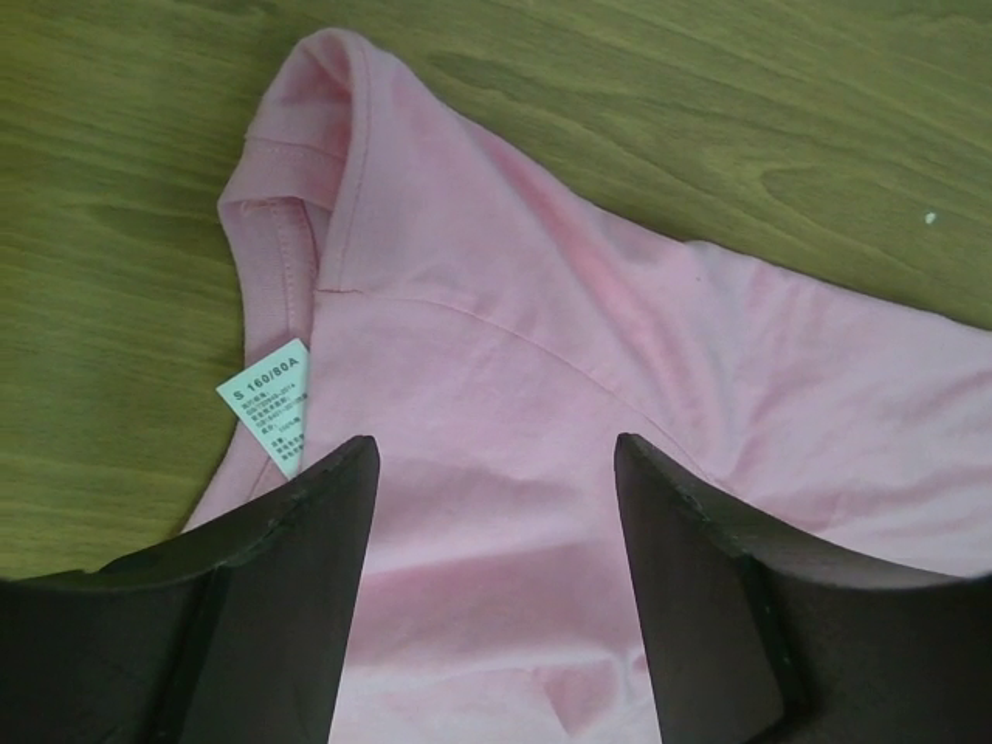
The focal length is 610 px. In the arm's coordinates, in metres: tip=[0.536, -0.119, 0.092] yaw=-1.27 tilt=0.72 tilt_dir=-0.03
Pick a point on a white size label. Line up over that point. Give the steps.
White size label: pixel (267, 394)
Where the gripper would land: (434, 373)
Offset right in the image ≈ -0.057 m
Offset up in the image ≈ -0.003 m
Image right, in the arm's axes = (cos(yaw), sin(yaw)) = (cos(-1.27), sin(-1.27)) = (0.296, -0.955)
Image up, in the arm's axes = (-sin(yaw), cos(yaw)) = (0.955, 0.296)
Move = offset right × image right + offset up × image up = -0.057 × (0.296, -0.955) + (-0.003) × (0.955, 0.296) = (-0.020, 0.054) m
Target = tip + move = (0.536, -0.119) + (-0.020, 0.054) = (0.516, -0.065) m
Length of the move = √((-0.020)² + 0.054²) = 0.058 m
Lined up before moving (within 0.02 m)? 0.058 ≥ 0.02, so no
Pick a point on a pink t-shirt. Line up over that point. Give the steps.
Pink t-shirt: pixel (493, 326)
Where the gripper would land: (434, 373)
Offset right in the image ≈ 0.022 m
Offset up in the image ≈ 0.016 m
Image right, in the arm's axes = (cos(yaw), sin(yaw)) = (cos(-1.27), sin(-1.27)) = (0.296, -0.955)
Image up, in the arm's axes = (-sin(yaw), cos(yaw)) = (0.955, 0.296)
Move = offset right × image right + offset up × image up = 0.022 × (0.296, -0.955) + 0.016 × (0.955, 0.296) = (0.022, -0.016) m
Target = tip + move = (0.536, -0.119) + (0.022, -0.016) = (0.558, -0.135) m
Length of the move = √(0.022² + (-0.016)²) = 0.027 m
Lined up before moving (within 0.02 m)? 0.027 ≥ 0.02, so no
